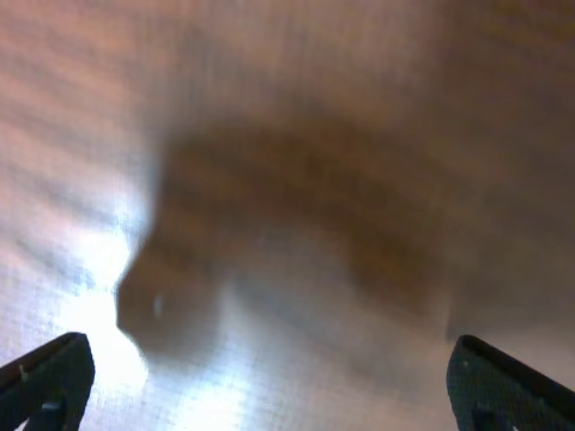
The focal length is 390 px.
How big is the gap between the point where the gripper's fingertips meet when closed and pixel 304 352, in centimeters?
1.6

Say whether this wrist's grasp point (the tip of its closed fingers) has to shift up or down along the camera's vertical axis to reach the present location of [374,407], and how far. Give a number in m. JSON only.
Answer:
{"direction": "down", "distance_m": 0.020}

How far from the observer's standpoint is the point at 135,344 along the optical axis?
0.105 meters

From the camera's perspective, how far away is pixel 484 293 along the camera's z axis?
10.1 centimetres

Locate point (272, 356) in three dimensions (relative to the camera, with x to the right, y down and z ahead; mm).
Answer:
(-4, 38, 106)

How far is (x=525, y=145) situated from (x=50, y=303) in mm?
126

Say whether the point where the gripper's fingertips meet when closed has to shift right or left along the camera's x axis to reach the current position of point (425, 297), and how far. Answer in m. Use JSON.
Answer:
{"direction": "right", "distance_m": 0.042}

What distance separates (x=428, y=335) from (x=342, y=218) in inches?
1.57

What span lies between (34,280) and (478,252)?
0.379 ft

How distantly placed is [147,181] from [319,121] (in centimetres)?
4.4

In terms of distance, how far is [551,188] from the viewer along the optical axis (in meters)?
0.095

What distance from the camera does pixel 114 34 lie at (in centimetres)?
8.5

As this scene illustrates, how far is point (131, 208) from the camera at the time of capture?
0.313ft

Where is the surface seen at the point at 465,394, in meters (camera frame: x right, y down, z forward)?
(0.040, 0.041, 0.090)

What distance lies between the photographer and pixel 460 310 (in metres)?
0.102

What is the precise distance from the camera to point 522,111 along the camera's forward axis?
9.0 cm

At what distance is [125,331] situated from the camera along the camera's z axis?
10.4 centimetres

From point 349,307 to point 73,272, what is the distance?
73mm

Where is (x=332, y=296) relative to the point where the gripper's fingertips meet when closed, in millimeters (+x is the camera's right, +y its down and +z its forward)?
(18, -13, 6)

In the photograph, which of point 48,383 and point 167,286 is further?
point 167,286

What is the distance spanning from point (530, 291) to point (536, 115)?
44mm

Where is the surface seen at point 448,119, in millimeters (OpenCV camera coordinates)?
(37, -22, 91)

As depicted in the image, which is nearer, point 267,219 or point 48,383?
point 48,383

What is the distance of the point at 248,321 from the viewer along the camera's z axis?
0.338 ft
